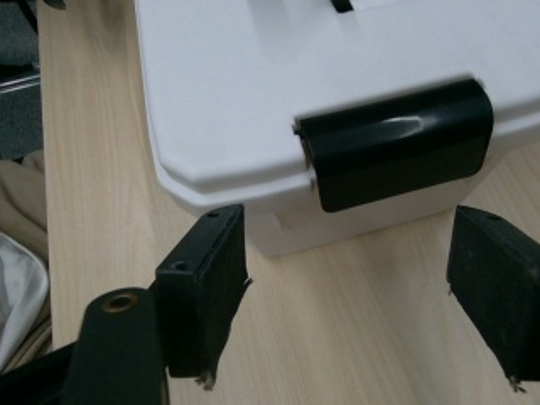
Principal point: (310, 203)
**Along the camera axes (x right, y down, z forward), how far is the black latch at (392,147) from the camera in each direction? Give signed values in mm.**
(29, -20, 131)

